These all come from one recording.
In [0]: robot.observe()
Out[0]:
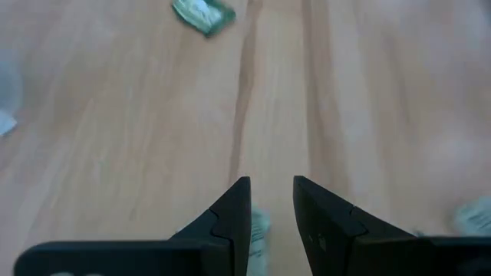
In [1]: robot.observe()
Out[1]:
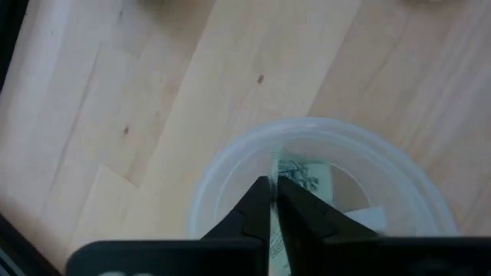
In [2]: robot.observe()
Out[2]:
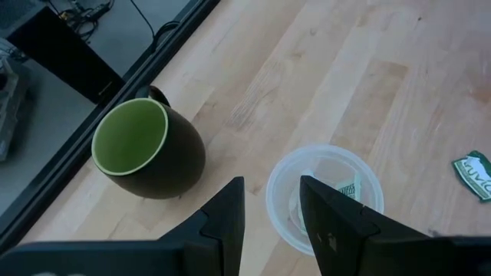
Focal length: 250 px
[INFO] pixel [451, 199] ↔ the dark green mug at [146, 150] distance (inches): 13.1
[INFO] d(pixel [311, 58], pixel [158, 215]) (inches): 12.2
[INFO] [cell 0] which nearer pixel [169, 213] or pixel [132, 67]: pixel [169, 213]
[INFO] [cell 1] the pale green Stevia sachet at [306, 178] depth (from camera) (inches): 5.8
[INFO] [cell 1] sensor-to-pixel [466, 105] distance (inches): 4.8
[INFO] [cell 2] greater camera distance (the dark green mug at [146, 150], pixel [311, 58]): pixel [311, 58]
